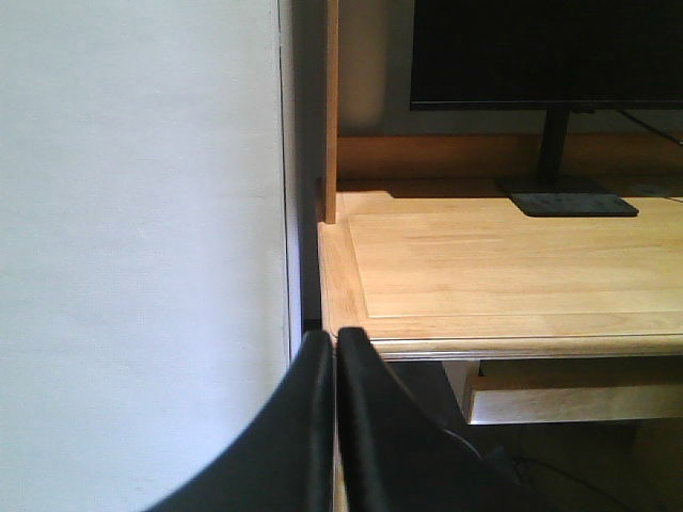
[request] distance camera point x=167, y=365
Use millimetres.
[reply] 860 millimetres.
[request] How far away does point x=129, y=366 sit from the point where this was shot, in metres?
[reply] Its depth is about 0.859 metres.
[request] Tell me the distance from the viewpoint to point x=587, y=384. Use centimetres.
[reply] It's roughly 54.9 centimetres from the lens.
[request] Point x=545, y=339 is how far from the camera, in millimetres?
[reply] Approximately 516 millimetres.
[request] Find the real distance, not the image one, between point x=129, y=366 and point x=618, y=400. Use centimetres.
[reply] About 69.5 centimetres apart.
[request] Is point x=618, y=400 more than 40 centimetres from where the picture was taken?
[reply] Yes
